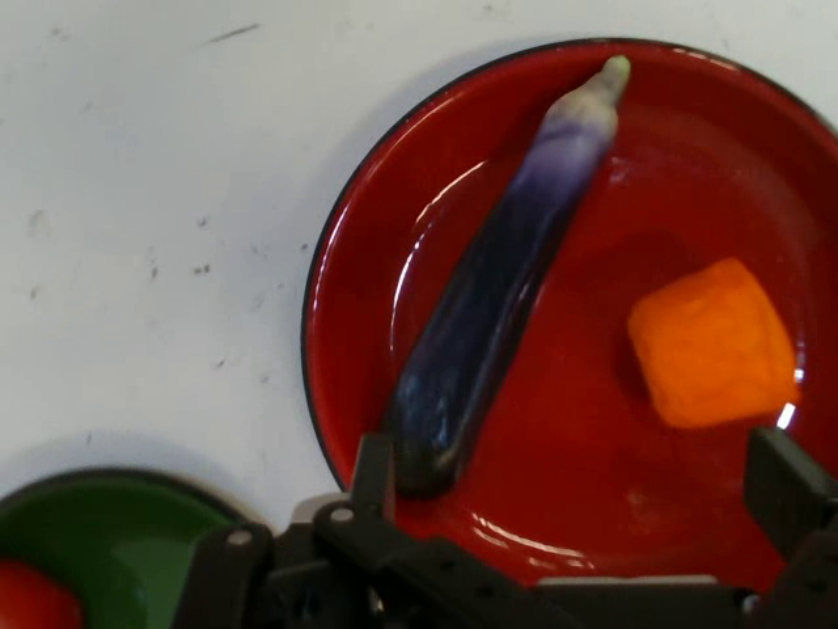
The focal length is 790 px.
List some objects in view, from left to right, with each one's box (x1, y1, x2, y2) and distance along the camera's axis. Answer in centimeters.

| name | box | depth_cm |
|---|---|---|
| green bowl | [0, 469, 242, 629] | 37.2 |
| red tomato | [0, 561, 82, 629] | 35.5 |
| red plate | [302, 41, 838, 587] | 34.6 |
| purple eggplant | [382, 56, 630, 497] | 32.0 |
| orange block | [628, 258, 799, 429] | 28.7 |

